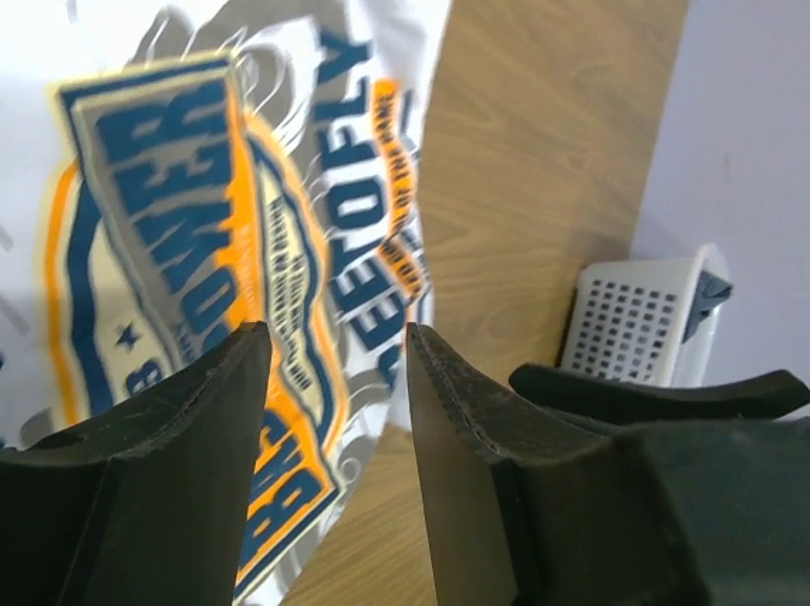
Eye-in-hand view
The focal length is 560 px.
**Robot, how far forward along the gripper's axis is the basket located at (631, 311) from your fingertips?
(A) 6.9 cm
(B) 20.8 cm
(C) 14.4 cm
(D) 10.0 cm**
B

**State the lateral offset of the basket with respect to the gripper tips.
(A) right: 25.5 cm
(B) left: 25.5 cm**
A

